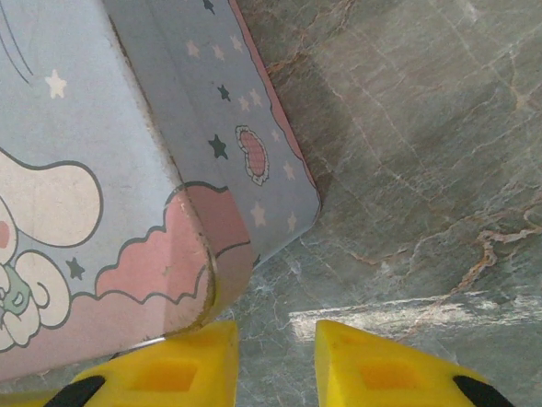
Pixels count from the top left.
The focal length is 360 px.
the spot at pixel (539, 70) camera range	9.9 cm
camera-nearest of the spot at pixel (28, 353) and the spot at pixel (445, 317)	The spot at pixel (28, 353)
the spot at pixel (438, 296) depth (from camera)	12.4 cm
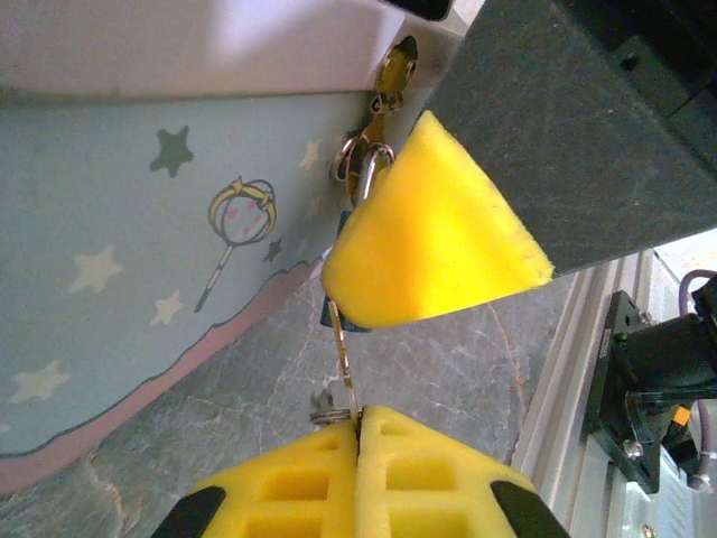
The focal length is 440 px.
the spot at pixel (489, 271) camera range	7.2 cm
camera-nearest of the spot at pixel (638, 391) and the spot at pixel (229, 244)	The spot at pixel (229, 244)
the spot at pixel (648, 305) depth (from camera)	49.0 cm
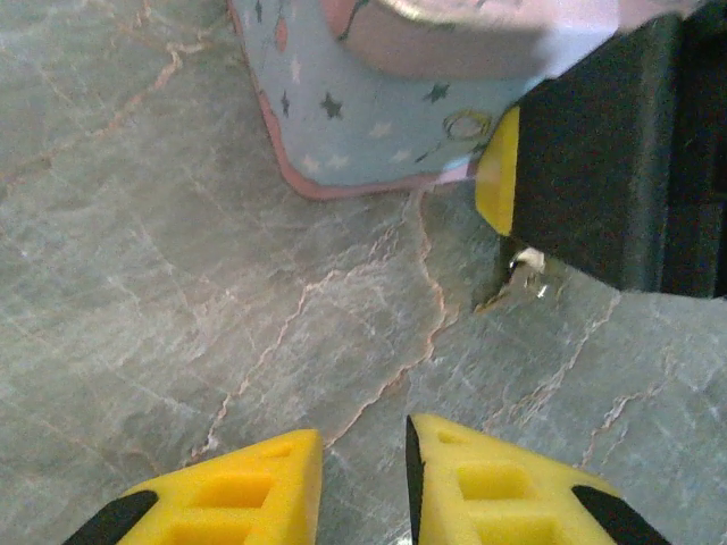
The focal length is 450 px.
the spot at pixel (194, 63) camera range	14.6 cm
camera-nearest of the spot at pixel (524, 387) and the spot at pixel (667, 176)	The spot at pixel (667, 176)
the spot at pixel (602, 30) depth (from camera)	9.7 cm
